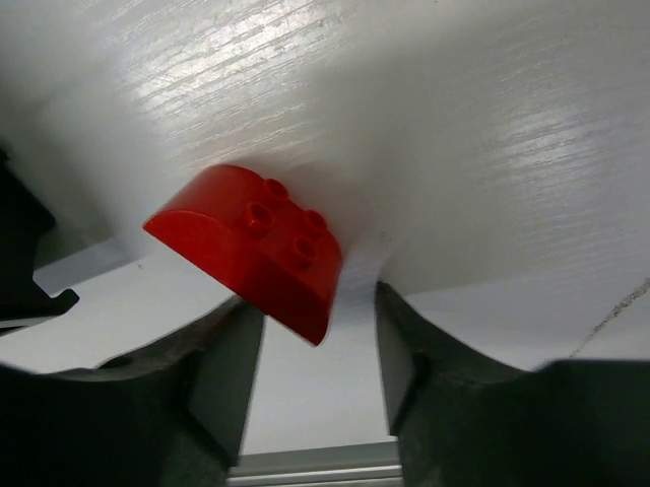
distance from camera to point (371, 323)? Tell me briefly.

From the lens, point (371, 323) is about 0.16 meters away.

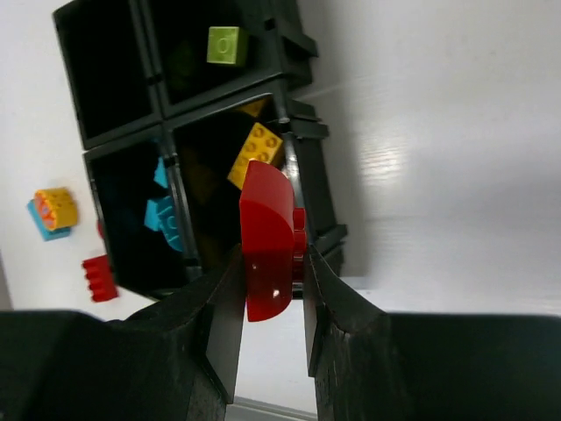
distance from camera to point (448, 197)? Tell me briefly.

From the lens, point (448, 197) is about 0.27 meters away.

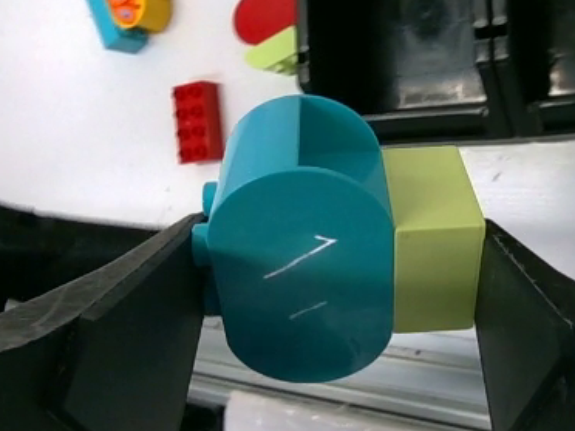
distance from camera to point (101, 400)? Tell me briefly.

From the lens, point (101, 400) is about 0.09 meters away.

